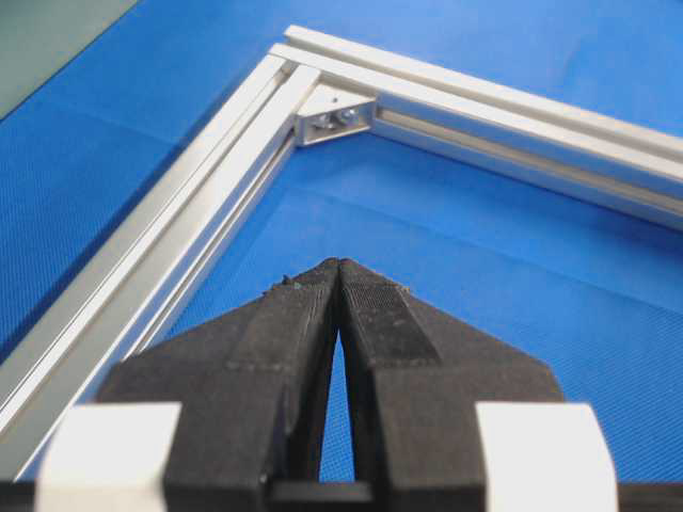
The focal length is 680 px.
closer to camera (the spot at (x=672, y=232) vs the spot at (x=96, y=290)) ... the spot at (x=96, y=290)
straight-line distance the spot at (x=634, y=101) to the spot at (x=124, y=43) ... 27.1 cm
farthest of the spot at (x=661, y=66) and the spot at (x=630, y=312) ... the spot at (x=661, y=66)
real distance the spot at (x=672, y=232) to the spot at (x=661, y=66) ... 13.1 cm
